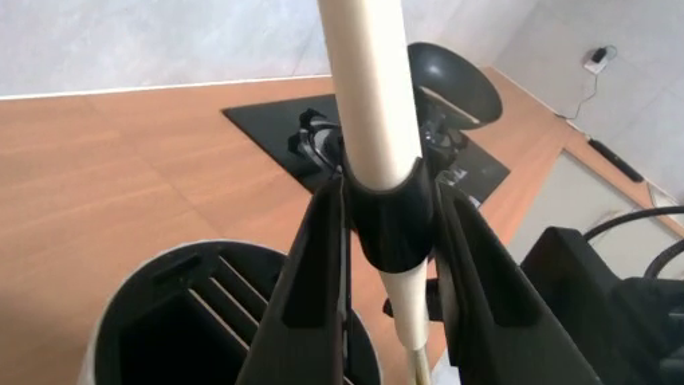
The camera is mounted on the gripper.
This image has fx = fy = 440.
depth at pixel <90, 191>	47 cm
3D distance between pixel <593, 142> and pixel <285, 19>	161 cm
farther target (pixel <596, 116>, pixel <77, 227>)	pixel <596, 116>
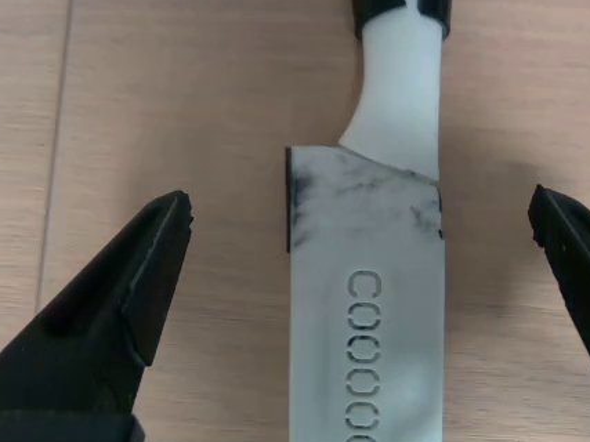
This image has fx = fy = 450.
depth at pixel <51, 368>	7 cm
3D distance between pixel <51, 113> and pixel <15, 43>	3 cm
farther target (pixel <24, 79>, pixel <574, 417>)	pixel <24, 79>
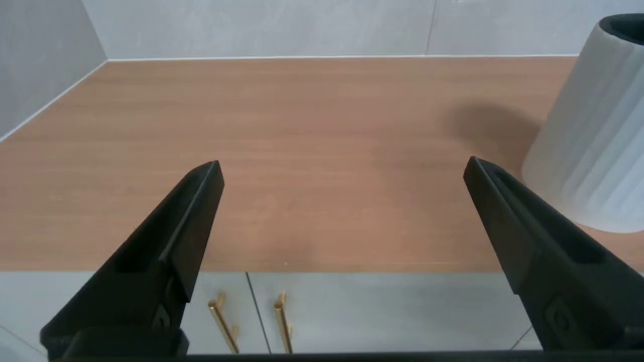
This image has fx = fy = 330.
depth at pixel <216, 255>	35 cm
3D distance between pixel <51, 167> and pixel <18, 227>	12 cm
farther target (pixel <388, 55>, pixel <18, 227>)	pixel <388, 55>
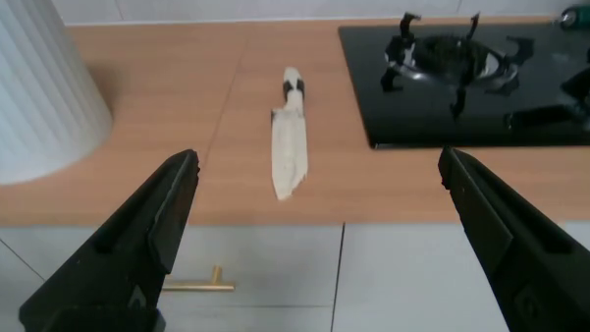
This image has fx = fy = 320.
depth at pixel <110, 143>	39 cm
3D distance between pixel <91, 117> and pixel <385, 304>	49 cm
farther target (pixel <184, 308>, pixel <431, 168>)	pixel <184, 308>
